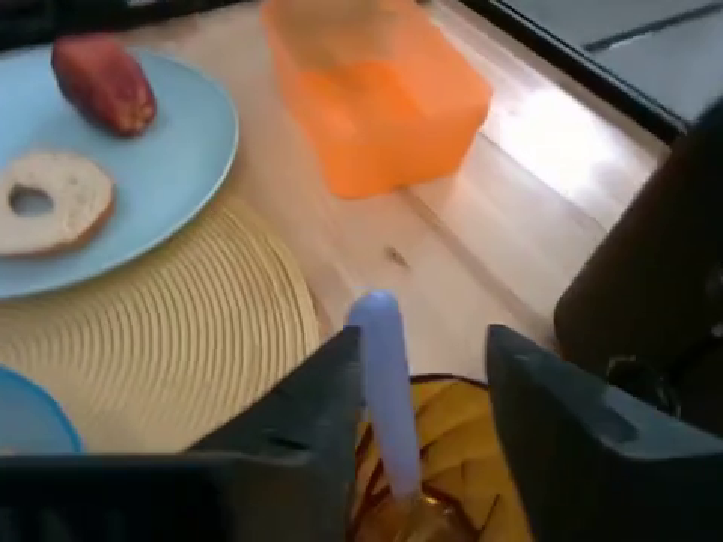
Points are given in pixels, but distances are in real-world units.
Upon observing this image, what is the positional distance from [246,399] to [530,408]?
22.1 cm

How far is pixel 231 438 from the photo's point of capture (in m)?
0.06

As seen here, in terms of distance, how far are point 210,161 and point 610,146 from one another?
334 mm

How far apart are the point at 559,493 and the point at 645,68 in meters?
2.35

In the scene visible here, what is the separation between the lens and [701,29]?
211.7 centimetres

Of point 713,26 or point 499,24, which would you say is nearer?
point 499,24

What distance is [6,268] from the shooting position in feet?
1.03

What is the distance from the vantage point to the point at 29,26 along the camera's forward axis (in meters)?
0.47

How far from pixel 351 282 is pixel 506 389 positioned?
23.7cm

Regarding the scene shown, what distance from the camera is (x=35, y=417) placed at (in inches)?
8.76

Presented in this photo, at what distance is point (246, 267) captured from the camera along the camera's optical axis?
330mm

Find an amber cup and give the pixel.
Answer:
(436,437)

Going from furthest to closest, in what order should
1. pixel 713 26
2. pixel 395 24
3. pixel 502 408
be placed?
1. pixel 713 26
2. pixel 395 24
3. pixel 502 408

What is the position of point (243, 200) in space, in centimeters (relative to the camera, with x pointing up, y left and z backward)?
(5.2, 8.6, -36.8)

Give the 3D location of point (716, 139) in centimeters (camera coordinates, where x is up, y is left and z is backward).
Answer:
(4.7, -12.6, -16.6)

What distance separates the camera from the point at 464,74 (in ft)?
1.20

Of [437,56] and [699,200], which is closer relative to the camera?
[699,200]

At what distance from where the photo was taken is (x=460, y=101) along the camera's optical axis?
381 millimetres
